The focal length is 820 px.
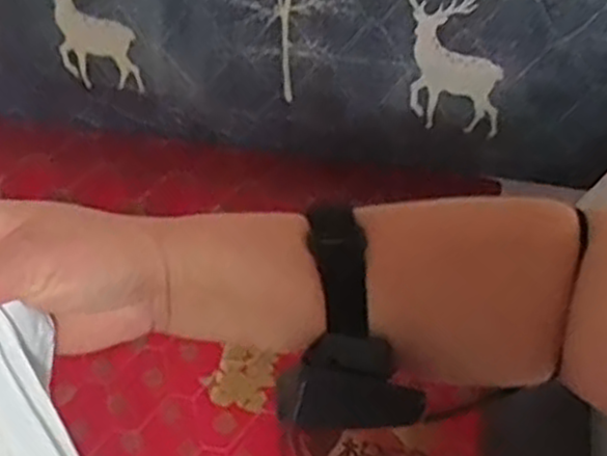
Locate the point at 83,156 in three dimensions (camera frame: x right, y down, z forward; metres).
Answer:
(-0.464, -0.151, 1.721)

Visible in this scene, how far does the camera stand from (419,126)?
145.4cm

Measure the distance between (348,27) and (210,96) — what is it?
0.962 feet

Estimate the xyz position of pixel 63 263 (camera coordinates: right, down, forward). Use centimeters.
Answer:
(-10.5, 1.5, 35.7)

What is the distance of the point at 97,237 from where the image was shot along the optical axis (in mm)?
374

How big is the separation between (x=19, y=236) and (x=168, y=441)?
3.226 feet

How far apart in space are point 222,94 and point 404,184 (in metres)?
0.37

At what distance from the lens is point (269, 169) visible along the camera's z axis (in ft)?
5.14

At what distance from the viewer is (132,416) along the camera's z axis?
4.215 feet

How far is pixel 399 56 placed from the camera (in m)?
1.38

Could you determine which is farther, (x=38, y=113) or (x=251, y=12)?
(x=38, y=113)

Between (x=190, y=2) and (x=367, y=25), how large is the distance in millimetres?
307

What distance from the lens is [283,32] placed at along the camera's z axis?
1401mm

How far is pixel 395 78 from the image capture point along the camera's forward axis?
140.7cm

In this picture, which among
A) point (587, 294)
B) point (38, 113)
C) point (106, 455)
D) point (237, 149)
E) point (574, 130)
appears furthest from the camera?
point (38, 113)

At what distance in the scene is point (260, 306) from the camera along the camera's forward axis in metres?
0.40

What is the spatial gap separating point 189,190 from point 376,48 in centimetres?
43.8

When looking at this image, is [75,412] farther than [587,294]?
Yes

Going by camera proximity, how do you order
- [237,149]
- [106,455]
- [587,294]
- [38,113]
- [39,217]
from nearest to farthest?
[39,217]
[587,294]
[106,455]
[237,149]
[38,113]

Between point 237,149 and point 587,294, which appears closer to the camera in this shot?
point 587,294

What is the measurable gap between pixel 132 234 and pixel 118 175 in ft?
4.25

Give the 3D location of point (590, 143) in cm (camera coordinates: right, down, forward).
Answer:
(48.3, -14.1, 139.1)

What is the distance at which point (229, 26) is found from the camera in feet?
4.63
